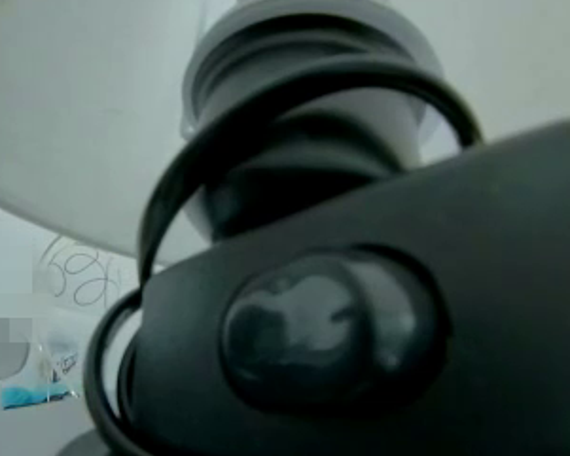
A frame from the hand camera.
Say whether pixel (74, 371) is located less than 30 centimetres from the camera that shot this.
no
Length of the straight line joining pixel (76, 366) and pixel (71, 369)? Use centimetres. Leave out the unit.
1.8
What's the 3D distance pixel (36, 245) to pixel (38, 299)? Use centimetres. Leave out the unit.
11.9
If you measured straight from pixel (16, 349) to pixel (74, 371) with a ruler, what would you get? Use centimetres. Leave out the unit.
14.9
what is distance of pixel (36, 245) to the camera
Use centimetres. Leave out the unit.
45.5
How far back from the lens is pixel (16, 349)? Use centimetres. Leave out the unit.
39.6
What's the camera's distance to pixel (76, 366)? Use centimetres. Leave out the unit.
51.9
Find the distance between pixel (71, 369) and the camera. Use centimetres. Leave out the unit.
50.1
